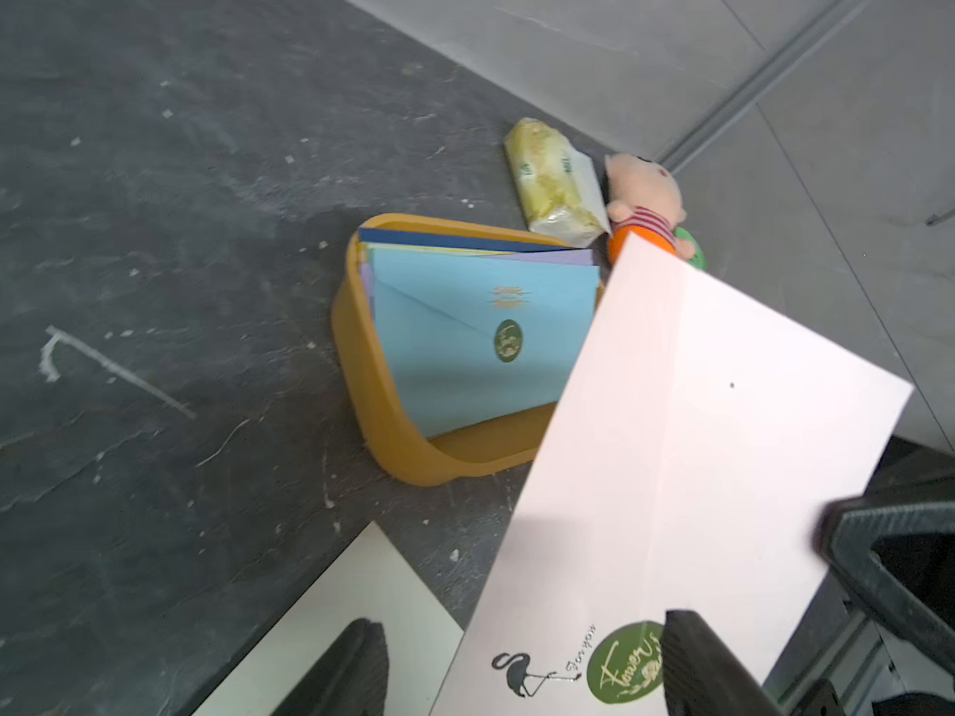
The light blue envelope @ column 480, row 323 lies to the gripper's left.
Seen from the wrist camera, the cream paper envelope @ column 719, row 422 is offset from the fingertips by 2.1 inches right.
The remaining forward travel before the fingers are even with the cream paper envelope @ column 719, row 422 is 2.0 inches.
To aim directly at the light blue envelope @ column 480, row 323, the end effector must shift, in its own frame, down.
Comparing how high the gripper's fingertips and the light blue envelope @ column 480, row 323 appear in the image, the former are lower.
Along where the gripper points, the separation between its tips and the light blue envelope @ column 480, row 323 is 9.5 inches.
